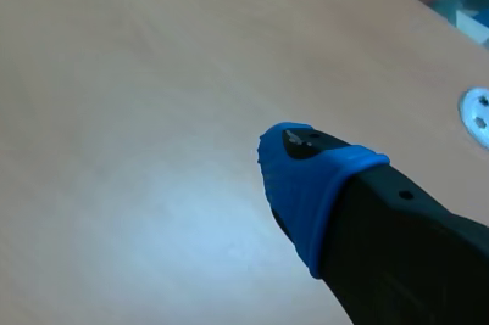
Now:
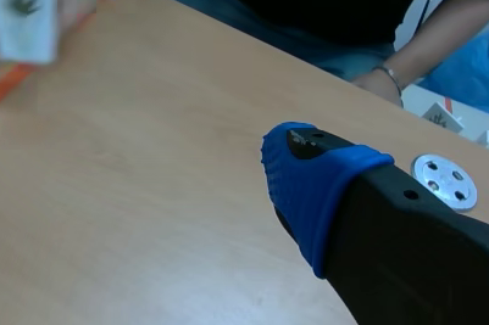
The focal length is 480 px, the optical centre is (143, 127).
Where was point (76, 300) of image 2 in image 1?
[73, 180]
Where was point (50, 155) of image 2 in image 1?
[65, 21]
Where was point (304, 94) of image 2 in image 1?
out of view
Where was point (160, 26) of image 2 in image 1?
out of view
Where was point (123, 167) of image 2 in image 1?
[144, 47]
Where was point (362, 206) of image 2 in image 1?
on the gripper
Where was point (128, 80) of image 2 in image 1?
out of view
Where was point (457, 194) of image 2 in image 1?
out of view
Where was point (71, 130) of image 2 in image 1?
out of view
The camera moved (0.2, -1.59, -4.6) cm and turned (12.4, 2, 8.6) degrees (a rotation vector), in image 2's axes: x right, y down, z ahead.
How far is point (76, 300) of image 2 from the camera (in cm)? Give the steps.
In image 1: (73, 180)
Lens distortion: small
Without the rotation = (73, 180) rotated by (-12.4, -2, -8.6) degrees = (69, 302)
Shift in x = 69 − 76 = -7 px, too small to triangulate
Depth by eye ≈ 37.6 cm
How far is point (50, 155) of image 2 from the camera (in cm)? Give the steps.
In image 1: (65, 21)
Lens distortion: small
Without the rotation = (65, 21) rotated by (-12.4, -2, -8.6) degrees = (42, 140)
Shift in y = 140 − 155 = -15 px
Pixels from centre = 140 − 127 = 13 px
Depth = (focal length × move down − pixels from centre × move ahead) / shift = (480 × (-1.59) − 13 × (-4.6)) / (-15) = (-763.2 − (-59.8)) / (-15) = -703.4 / (-15) = 46.9 cm
